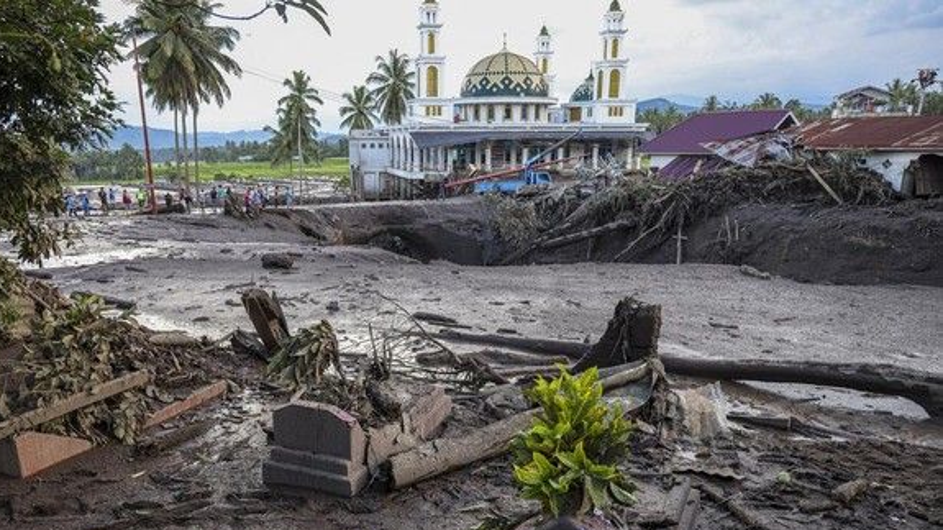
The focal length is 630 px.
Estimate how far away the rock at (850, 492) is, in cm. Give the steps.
Endpoints: (834, 500), (867, 479)
Real span ≈ 31.2 cm
Span in the image = sqrt((867 - 834)^2 + (500 - 479)^2) = 39 px
Distance from the camera = focal length * real span / span in the image = 630 * 31.2 / 39 = 504.0 cm
